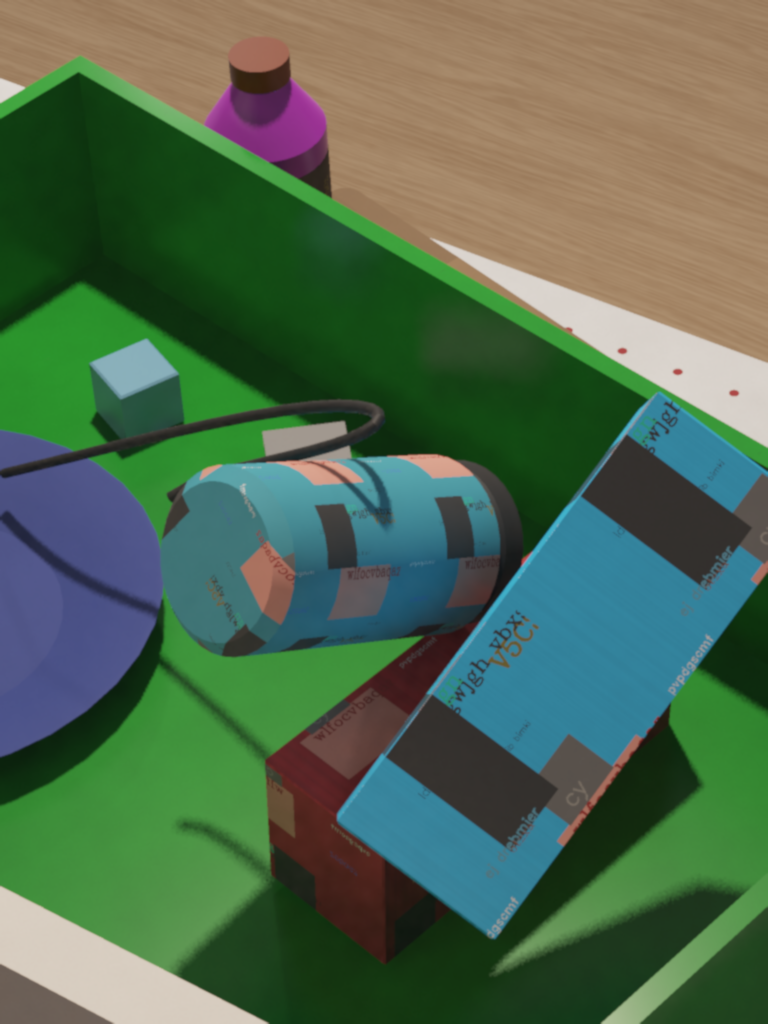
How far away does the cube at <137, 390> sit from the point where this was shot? Approx. 1.49 metres.
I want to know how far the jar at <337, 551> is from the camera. Approx. 1.19 metres.
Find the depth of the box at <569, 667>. Approx. 1.16 metres.
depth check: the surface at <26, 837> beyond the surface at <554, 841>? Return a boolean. True
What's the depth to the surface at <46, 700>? Approx. 1.37 metres.
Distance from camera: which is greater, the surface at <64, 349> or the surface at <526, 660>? The surface at <64, 349>.
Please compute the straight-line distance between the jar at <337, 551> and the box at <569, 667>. Approx. 0.10 metres.
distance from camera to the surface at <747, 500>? Approx. 1.16 metres.
